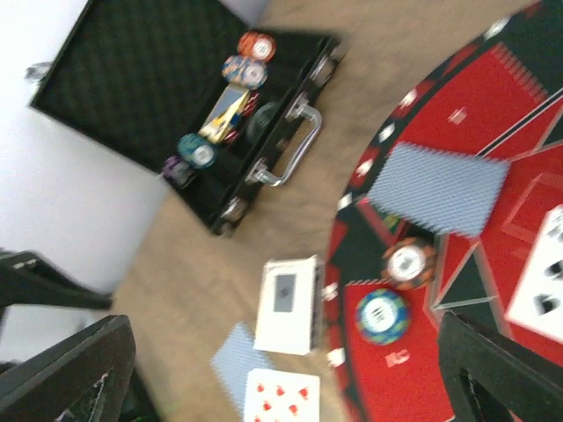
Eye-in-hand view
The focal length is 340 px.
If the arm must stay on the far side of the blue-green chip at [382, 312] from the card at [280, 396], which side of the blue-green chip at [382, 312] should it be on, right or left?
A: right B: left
A

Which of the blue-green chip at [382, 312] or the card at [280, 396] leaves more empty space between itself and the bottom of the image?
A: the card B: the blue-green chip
B

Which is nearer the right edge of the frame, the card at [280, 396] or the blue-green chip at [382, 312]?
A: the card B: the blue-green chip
B

